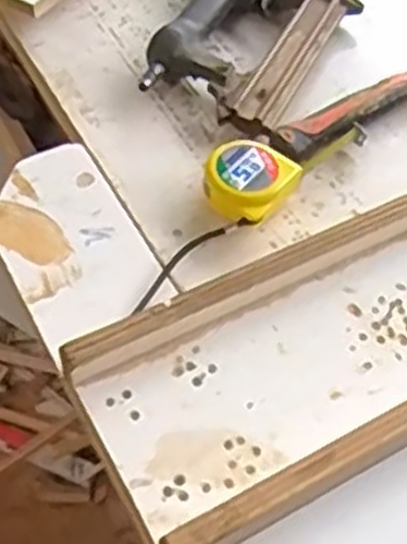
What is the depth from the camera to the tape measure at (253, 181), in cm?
67.6
